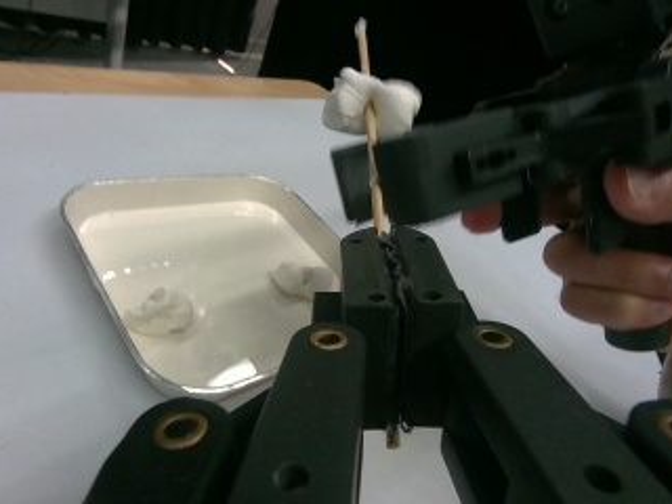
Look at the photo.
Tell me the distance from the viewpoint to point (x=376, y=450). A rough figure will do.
Approximately 21 centimeters.

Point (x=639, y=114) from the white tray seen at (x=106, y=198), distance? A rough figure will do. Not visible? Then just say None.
Approximately 25 centimeters.

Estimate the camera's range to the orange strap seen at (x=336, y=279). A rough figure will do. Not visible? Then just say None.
None

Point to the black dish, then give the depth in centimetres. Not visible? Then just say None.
None

